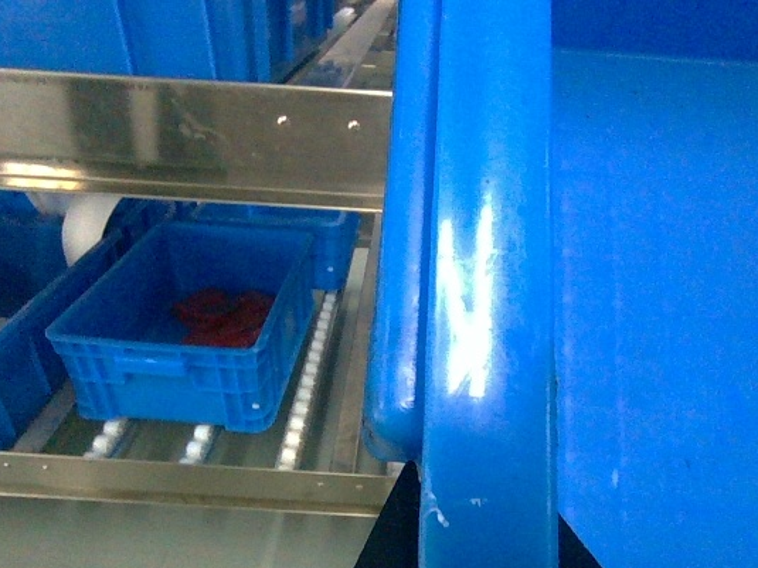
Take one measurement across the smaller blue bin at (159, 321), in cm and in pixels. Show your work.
Real size ≈ 40.9 cm
Edges: (66, 313), (304, 334)
Apparent size = sqrt((304 - 66)^2 + (334 - 313)^2) = 239 px
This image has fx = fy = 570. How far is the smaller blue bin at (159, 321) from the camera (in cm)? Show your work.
Distance from the camera = focal length * real size / apparent size = 570 * 40.9 / 239 = 97.5 cm
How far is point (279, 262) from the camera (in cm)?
123.2
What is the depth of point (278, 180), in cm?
46.5
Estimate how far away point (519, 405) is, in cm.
6.8
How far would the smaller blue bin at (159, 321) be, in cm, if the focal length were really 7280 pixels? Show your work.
Distance from the camera = focal length * real size / apparent size = 7280 * 40.9 / 239 = 1245.8 cm
